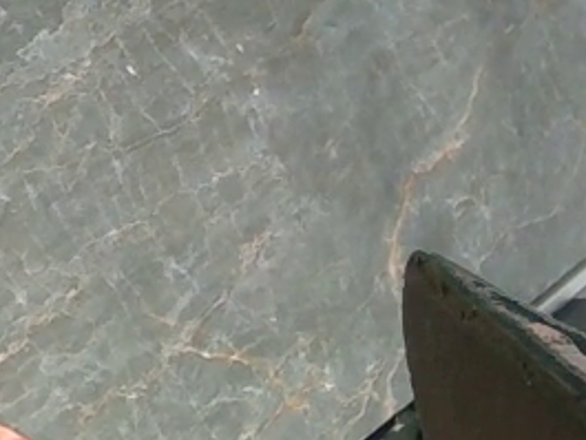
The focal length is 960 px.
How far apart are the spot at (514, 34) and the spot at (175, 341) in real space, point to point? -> Estimated: 0.36 meters.
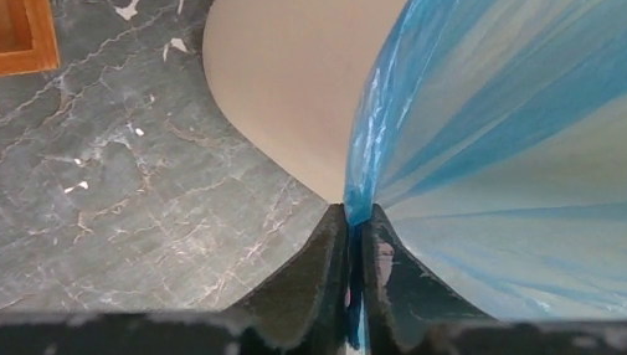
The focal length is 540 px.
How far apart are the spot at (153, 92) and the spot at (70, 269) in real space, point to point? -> Estimated: 0.08 meters.
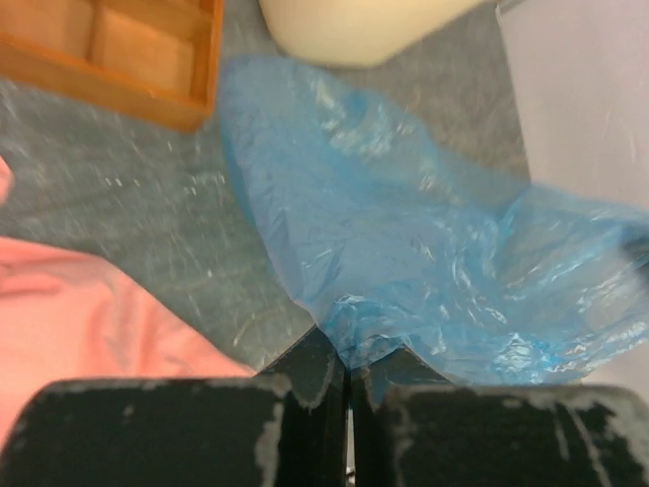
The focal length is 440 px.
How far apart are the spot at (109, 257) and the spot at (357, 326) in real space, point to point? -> Estimated: 0.29 meters.
